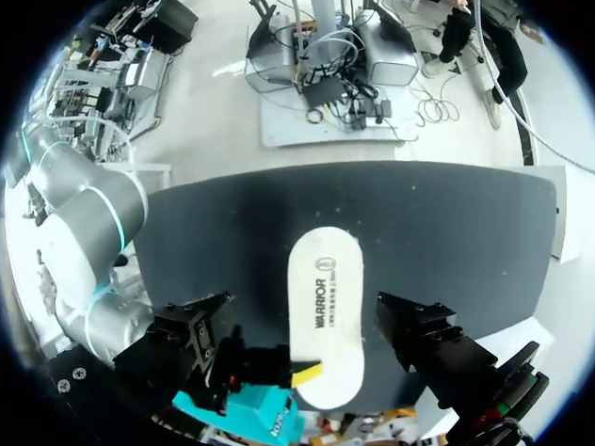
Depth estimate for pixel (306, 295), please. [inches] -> Roughly 6.5 inches from the viewpoint.
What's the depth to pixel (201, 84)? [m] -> It's roughly 1.058 meters from the lens.
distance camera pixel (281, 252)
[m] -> Close to 0.328 meters.
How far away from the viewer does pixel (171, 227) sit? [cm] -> Roughly 38.0 centimeters from the viewpoint.
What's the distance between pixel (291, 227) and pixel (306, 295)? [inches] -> It comes to 6.4 inches.
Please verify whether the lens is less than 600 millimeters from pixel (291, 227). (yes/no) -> Yes
